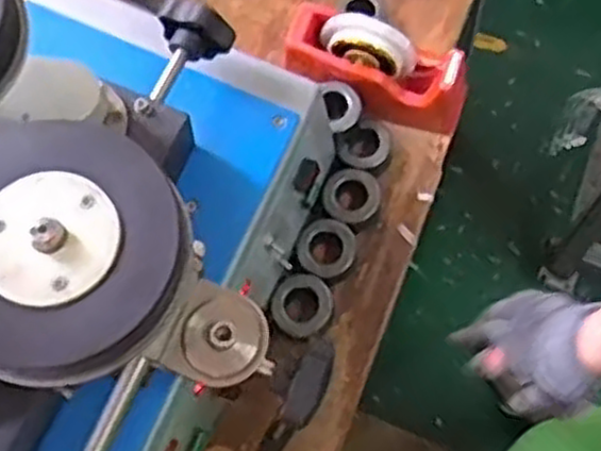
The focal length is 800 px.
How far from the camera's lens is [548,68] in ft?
5.225

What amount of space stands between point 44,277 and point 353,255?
45.2 cm

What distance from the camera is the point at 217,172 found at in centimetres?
69.3

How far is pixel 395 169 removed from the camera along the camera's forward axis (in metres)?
0.877

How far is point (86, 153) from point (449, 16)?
0.615 meters

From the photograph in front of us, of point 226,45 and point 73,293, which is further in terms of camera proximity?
point 226,45

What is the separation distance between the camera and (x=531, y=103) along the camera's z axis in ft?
5.126

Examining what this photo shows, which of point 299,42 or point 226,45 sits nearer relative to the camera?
point 226,45

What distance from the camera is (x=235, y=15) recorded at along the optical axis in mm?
949

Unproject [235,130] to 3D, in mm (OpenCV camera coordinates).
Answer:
(-55, -83, 690)

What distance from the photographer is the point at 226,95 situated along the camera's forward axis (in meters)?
0.700

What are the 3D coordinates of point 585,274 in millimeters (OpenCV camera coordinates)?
(504, 86, 1386)

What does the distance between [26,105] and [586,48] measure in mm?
1332

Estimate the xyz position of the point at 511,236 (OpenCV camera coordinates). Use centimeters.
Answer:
(39.9, 2.0, 148.7)

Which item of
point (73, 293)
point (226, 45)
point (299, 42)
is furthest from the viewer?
point (299, 42)

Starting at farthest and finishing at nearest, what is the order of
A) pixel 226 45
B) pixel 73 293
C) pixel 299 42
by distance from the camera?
pixel 299 42, pixel 226 45, pixel 73 293

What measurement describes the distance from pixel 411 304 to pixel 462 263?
0.125m

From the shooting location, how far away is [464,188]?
4.955 feet

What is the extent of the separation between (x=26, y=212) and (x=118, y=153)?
0.056 meters

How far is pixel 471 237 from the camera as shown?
1.494 m

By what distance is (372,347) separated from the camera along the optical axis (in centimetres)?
83.4

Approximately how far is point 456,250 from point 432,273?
2.60 inches
